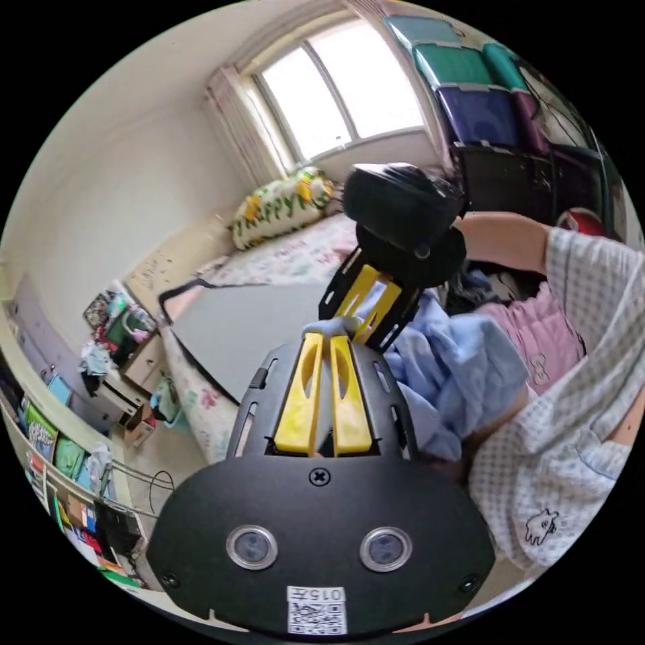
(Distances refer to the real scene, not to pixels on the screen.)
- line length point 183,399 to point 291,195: 1.75 m
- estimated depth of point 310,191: 1.48 m
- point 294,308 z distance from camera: 0.67 m
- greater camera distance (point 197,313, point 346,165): point 346,165
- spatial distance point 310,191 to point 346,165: 0.57 m
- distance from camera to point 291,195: 1.46 m
